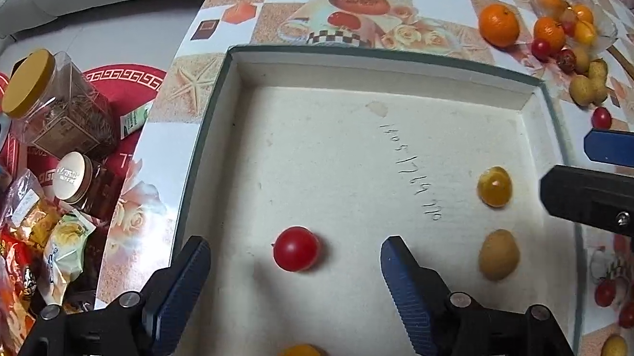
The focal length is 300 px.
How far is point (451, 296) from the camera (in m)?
0.072
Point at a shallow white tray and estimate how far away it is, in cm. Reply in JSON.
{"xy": [388, 66], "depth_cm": 16.2}
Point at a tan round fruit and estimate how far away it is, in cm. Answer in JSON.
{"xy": [499, 253], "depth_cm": 11.4}
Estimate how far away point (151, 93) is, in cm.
45.2
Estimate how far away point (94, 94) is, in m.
0.386
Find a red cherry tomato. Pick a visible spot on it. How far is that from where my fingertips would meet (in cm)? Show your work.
Where the fingertips would meet: at (294, 239), depth ~ 13.1 cm
Red cherry tomato: at (296, 249), depth ~ 12.8 cm
Ahead = object depth - fingertip depth = 12.8 - 13.1 = -0.3 cm
Right of the fingertips ~ 0.1 cm
Down from the fingertips ~ 0.4 cm
Straight-line distance = sqrt(ahead**2 + right**2 + down**2) = sqrt((-0.3)**2 + 0.1**2 + 0.4**2) = 0.5 cm
